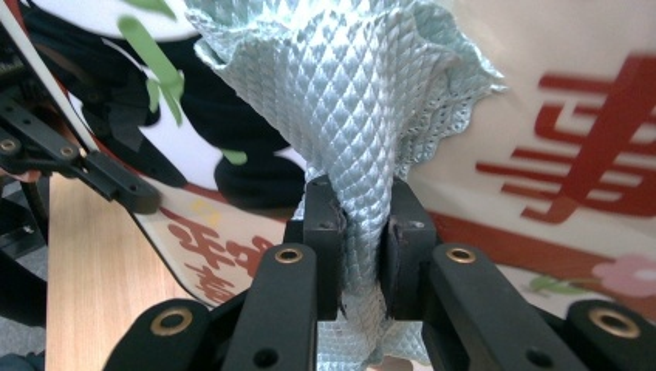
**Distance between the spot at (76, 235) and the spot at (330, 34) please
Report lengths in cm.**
39 cm.

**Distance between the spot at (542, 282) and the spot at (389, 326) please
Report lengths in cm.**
5 cm.

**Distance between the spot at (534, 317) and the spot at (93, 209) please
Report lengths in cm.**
42 cm.

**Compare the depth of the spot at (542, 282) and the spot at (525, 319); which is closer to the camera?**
The spot at (525, 319).

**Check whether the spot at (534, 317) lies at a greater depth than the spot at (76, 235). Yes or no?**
No.

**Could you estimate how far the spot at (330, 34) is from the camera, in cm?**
7 cm.

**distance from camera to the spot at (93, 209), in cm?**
36 cm.

